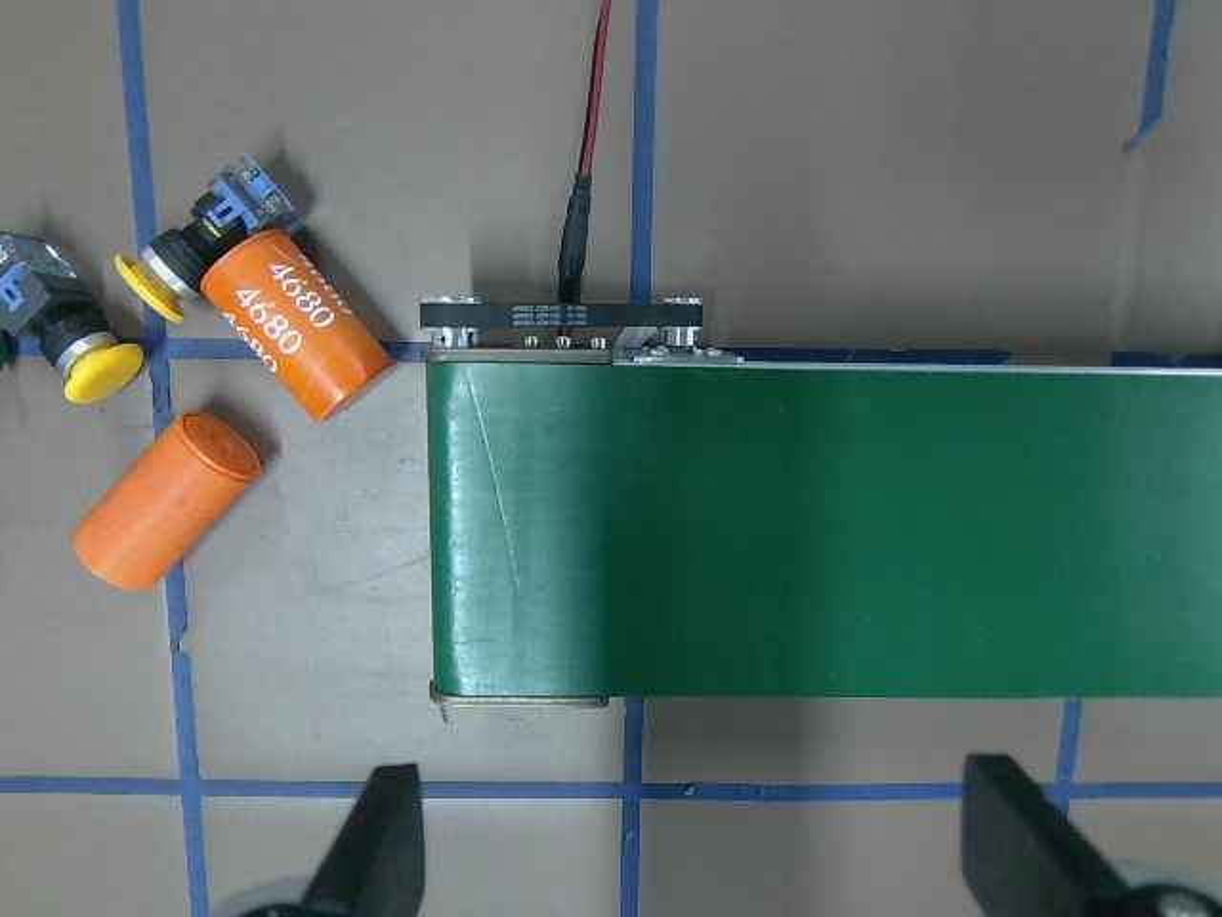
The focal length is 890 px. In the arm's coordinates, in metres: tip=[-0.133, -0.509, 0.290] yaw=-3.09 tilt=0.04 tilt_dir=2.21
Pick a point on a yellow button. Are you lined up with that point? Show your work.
Yellow button: pixel (104, 371)
Spot straight below the gripper: (635, 517)
Offset right in the image ~ -0.243 m
Offset up in the image ~ 0.067 m
Image right, in the arm's axes = (cos(yaw), sin(yaw)) = (cos(-3.09), sin(-3.09)) = (-0.999, -0.052)
Image up, in the arm's axes = (-sin(yaw), cos(yaw)) = (0.052, -0.999)
Move = offset right * image right + offset up * image up = -0.243 * (-0.999, -0.052) + 0.067 * (0.052, -0.999) = (0.246, -0.054) m
Goal = tip + move = (-0.133, -0.509) + (0.246, -0.054) = (0.113, -0.563) m
Length of the move = sqrt(0.246**2 + (-0.054)**2) = 0.252 m
Lined up (within 0.02 m)? 0.252 >= 0.02, so no
